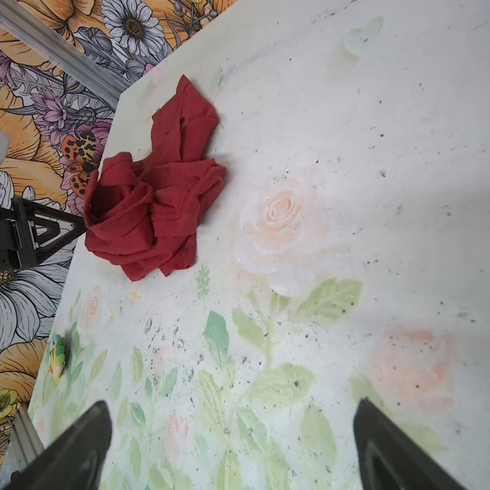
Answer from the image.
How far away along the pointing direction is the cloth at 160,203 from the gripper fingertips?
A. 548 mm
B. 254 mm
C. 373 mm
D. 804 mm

B

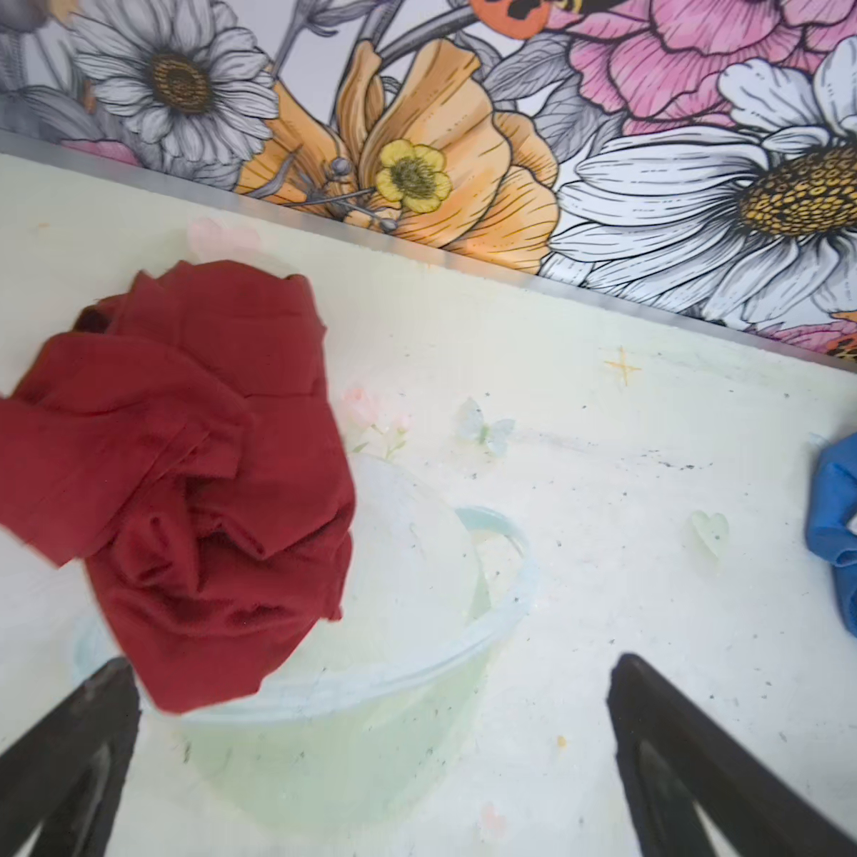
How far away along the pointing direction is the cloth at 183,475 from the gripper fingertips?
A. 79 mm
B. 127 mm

B

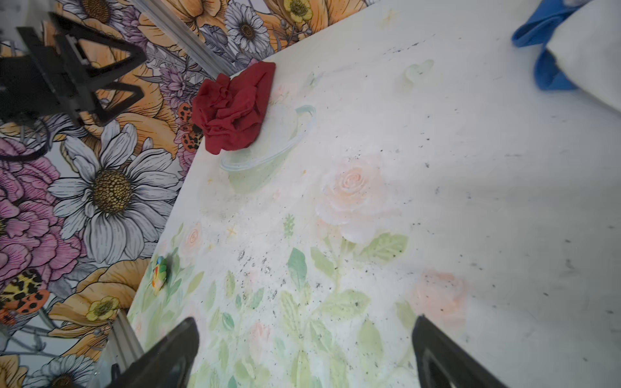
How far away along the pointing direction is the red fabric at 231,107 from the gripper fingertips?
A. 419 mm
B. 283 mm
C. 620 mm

A

